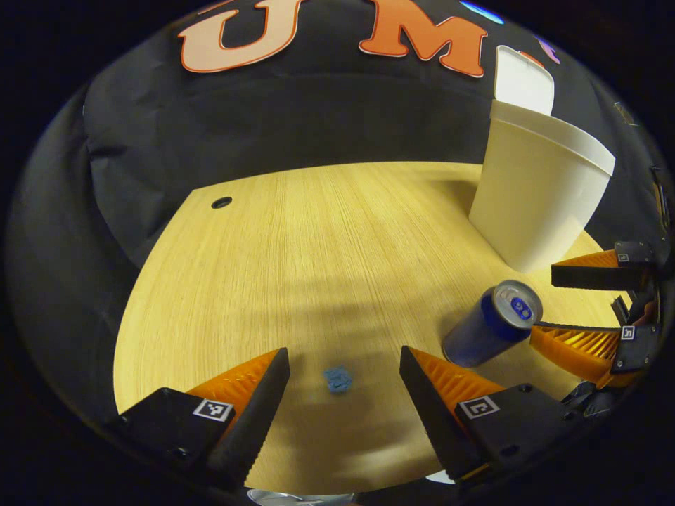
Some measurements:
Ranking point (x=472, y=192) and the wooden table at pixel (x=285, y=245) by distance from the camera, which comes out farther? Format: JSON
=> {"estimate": "point (x=472, y=192)"}
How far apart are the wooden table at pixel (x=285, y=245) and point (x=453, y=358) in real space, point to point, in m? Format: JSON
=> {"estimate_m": 0.270}
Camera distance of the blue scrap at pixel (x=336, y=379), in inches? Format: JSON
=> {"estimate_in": 6.9}
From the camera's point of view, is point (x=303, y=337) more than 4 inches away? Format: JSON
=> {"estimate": true}
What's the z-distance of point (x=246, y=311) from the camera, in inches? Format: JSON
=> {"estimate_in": 9.3}
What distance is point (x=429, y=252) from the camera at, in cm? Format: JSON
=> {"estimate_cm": 30.1}
